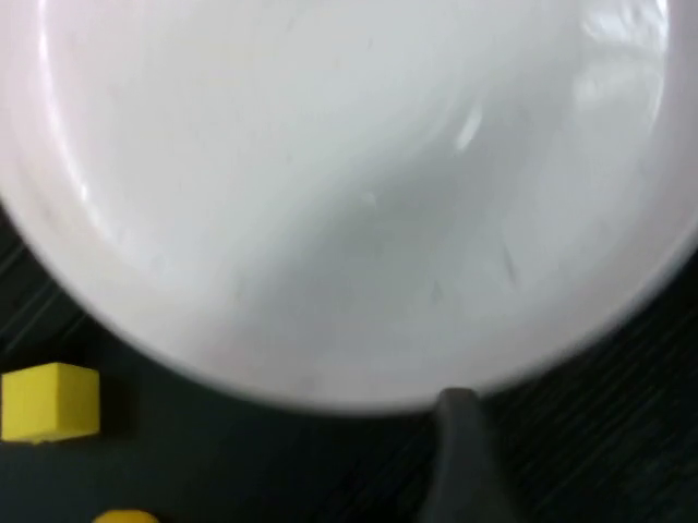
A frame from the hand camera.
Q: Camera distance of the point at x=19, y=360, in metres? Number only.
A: 0.405
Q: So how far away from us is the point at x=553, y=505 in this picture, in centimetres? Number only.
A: 30.0
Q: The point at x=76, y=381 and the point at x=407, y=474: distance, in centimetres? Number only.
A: 18.7
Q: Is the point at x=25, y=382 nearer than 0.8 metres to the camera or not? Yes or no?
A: Yes
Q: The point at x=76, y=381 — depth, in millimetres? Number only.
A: 365
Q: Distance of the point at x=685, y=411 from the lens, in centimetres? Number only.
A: 29.5
